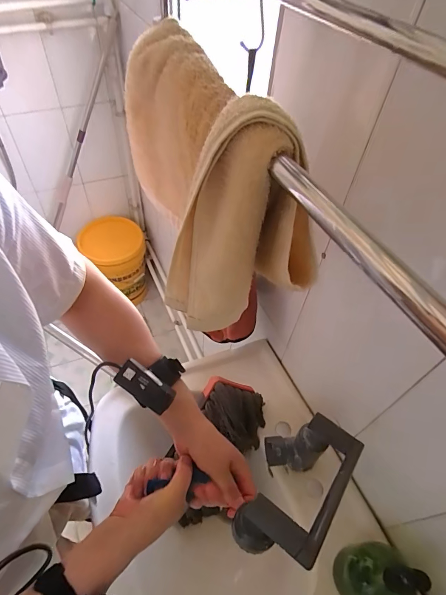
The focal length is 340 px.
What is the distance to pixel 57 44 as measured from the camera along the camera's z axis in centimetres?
108.2

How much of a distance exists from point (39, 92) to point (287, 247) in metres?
1.275

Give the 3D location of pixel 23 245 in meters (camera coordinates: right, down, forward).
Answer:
(-0.171, -0.043, 0.288)

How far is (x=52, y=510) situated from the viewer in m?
0.370

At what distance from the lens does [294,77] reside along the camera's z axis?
464 millimetres

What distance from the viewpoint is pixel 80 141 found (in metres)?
1.286

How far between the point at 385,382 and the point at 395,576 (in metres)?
0.263

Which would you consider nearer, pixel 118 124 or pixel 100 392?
pixel 100 392

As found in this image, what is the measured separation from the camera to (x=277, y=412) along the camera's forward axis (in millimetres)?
632

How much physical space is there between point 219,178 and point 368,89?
285 millimetres

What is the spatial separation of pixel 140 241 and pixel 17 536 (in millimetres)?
1455

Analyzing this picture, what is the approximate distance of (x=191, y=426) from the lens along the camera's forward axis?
406 mm

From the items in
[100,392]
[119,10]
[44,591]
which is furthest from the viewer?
[119,10]

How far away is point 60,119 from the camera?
124.4 centimetres

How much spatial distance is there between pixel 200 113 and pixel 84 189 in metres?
1.336

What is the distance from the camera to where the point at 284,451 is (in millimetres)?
534

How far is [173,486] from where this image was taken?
373 mm

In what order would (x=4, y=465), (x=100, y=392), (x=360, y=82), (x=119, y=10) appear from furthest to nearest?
(x=119, y=10) → (x=100, y=392) → (x=360, y=82) → (x=4, y=465)

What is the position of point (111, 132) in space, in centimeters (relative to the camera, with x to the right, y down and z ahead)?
(-41.9, -60.8, 131.4)

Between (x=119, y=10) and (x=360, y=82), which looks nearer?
(x=360, y=82)

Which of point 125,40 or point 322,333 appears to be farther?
point 125,40

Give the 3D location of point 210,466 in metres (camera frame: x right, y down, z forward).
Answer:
(-0.015, 0.208, 0.396)

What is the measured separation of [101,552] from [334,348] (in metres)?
0.464
